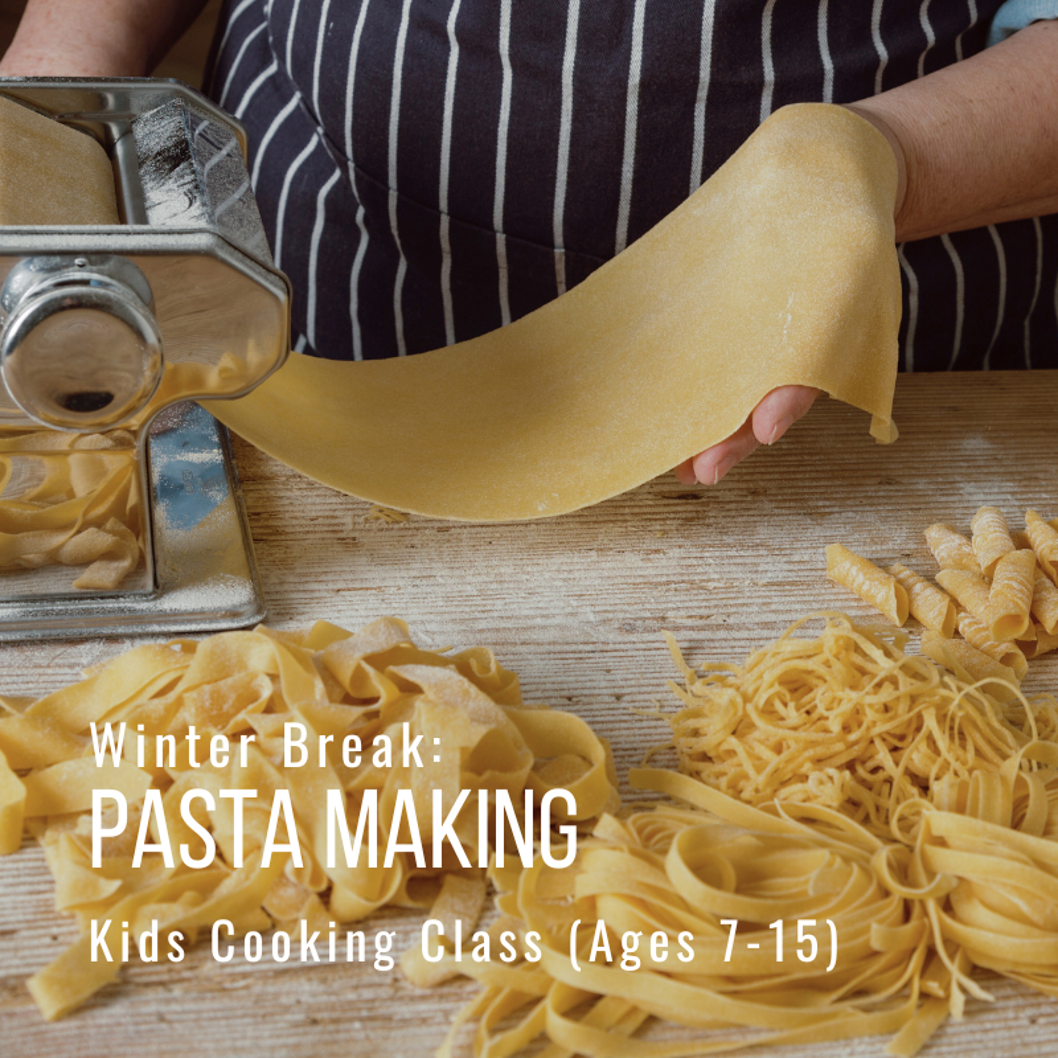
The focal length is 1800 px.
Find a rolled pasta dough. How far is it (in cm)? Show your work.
Position in the image: (626, 348)
Endpoints: (319, 480), (890, 232)
Apparent size = √((890 − 319)² + (480 − 232)²) = 623 px
True size ≈ 26.8 cm
Depth = focal length × true size ÷ apparent size = 1800 × 26.8 ÷ 623 = 77.4 cm
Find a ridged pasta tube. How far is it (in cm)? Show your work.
Position in the image: (1012, 595)
Endpoints: (1003, 642), (1020, 552)
Apparent size = √((1020 − 1003)² + (642 − 552)²) = 92 px
True size ≈ 3.6 cm
Depth = focal length × true size ÷ apparent size = 1800 × 3.6 ÷ 92 = 70.4 cm
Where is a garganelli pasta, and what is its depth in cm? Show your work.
Position in the image: (967, 661)
Endpoints: (922, 639), (1016, 685)
Apparent size = √((1016 − 922)² + (685 − 639)²) = 105 px
True size ≈ 4.1 cm
Depth = focal length × true size ÷ apparent size = 1800 × 4.1 ÷ 105 = 70.3 cm
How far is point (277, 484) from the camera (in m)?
0.785
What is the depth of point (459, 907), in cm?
59.7
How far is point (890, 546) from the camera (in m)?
0.780
